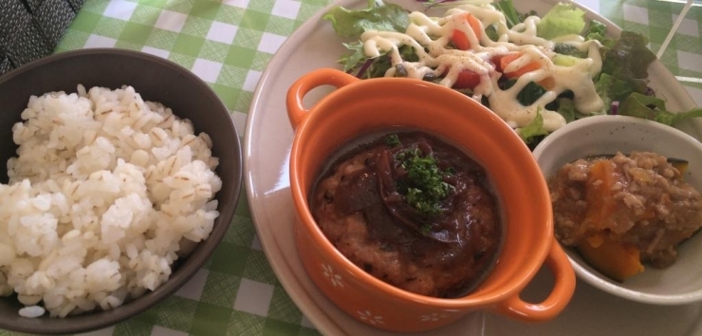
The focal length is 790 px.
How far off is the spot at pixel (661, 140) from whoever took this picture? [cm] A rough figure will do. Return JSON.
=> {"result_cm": 38}
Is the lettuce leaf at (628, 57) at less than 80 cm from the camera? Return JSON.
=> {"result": true}
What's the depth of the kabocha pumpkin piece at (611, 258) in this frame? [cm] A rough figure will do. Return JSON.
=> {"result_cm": 35}
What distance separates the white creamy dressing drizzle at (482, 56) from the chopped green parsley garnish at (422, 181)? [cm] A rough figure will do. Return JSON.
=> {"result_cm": 12}
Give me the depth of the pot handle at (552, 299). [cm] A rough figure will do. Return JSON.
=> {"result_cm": 30}
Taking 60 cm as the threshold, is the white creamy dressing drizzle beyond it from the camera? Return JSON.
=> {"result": false}
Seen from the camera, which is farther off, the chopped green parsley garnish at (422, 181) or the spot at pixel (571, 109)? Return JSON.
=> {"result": "spot at pixel (571, 109)"}
